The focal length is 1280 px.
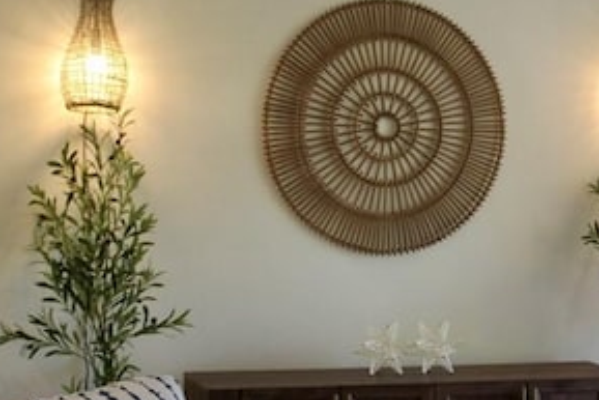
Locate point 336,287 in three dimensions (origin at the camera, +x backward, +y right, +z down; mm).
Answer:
(-4495, 132, 306)

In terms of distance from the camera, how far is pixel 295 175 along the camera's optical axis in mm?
4447

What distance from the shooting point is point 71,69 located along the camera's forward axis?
13.7ft

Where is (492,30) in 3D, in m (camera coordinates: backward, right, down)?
(-4.63, 0.70, -0.62)

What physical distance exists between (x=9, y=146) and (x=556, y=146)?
1.94m

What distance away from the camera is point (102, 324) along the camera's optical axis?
159 inches

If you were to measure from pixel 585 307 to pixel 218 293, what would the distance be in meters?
1.37

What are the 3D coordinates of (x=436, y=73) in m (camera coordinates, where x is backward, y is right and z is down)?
(-4.58, 0.49, -0.45)

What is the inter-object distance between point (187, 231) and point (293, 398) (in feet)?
2.38

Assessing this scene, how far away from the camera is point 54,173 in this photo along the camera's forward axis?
421cm

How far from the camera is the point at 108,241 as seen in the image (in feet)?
13.2

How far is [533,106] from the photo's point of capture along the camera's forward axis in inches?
184

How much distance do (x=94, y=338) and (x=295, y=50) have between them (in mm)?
1187

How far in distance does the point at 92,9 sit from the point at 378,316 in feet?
4.69

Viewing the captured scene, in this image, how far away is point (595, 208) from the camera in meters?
4.71

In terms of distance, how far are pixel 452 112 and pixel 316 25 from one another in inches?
23.1

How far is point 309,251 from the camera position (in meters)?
4.47

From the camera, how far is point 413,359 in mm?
4445
